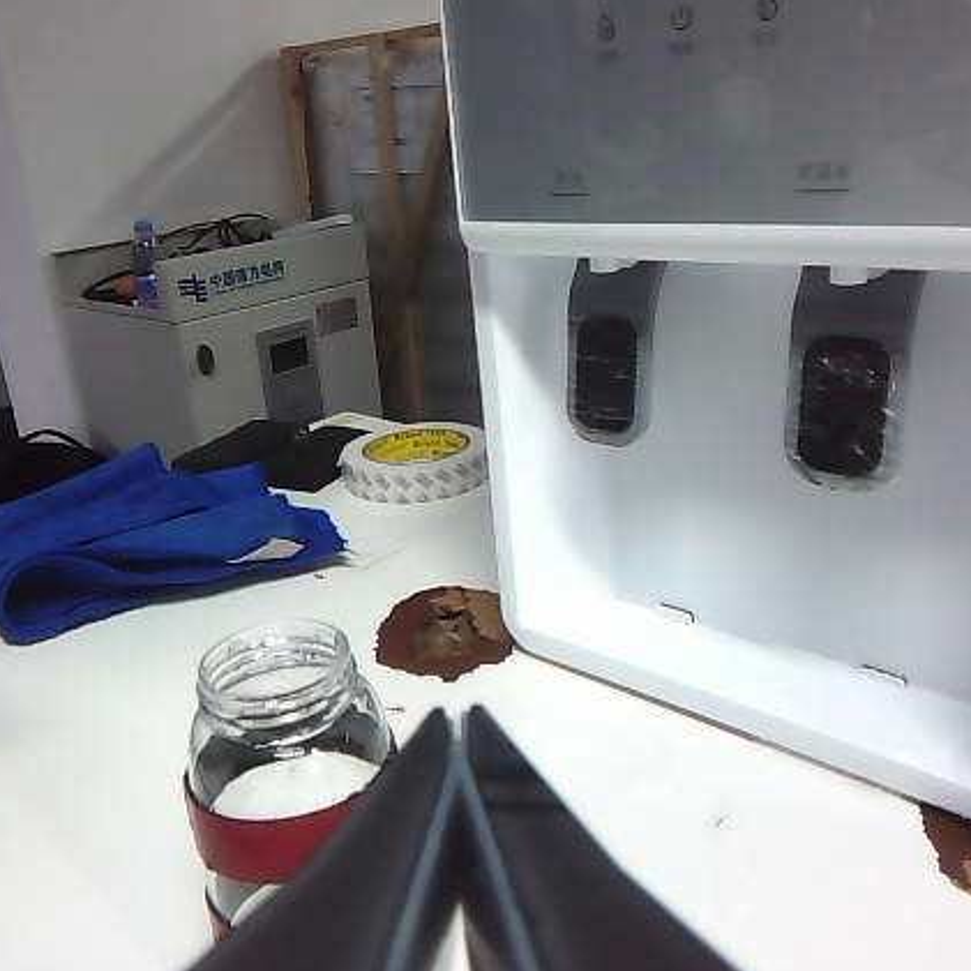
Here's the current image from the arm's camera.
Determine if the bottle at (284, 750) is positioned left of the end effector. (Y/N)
Y
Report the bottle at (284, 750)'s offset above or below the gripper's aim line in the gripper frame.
down: 132 mm
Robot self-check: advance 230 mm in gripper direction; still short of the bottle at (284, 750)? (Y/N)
N
